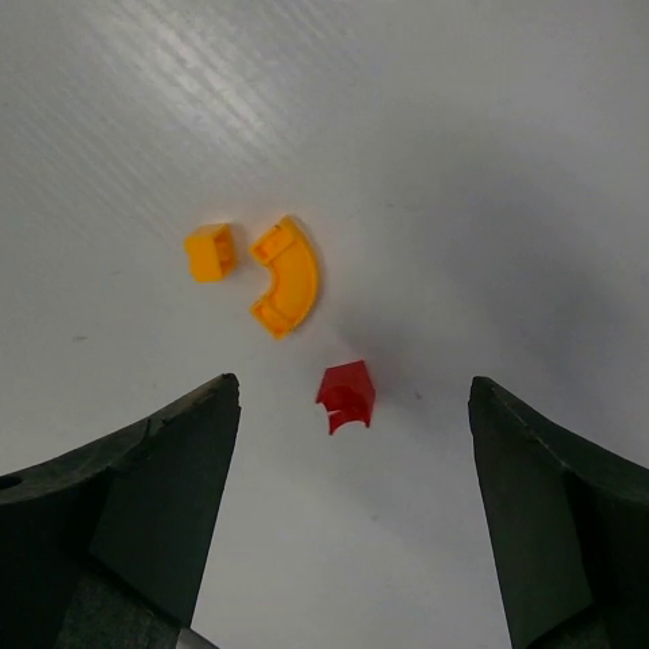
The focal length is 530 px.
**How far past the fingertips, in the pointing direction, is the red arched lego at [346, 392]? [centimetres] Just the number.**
2.2

